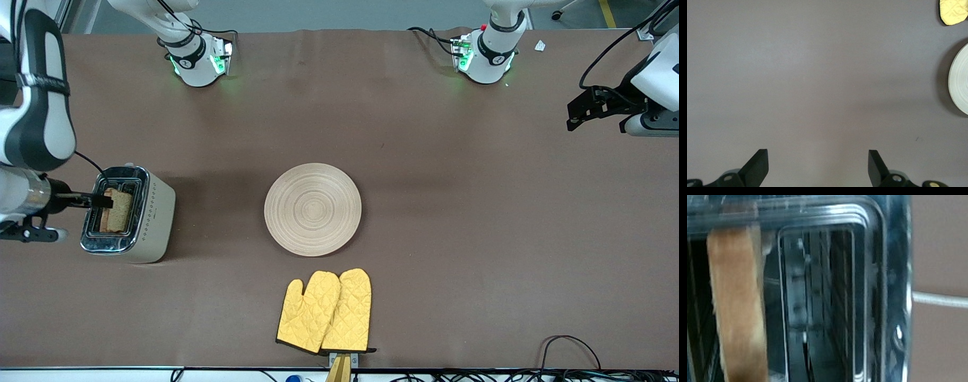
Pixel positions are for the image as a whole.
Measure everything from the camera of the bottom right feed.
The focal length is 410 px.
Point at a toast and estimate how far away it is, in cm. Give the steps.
Position in the image: (740, 340)
Opposite edges: (720, 358), (766, 355)
Span in the image = √((766 - 720)² + (358 - 355)²) = 46 px
Real span ≈ 2.2 cm
Distance = focal length × real span / span in the image = 410 × 2.2 / 46 = 19.6 cm
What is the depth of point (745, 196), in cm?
19.5
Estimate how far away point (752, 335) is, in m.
0.198
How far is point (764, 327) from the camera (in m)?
0.199
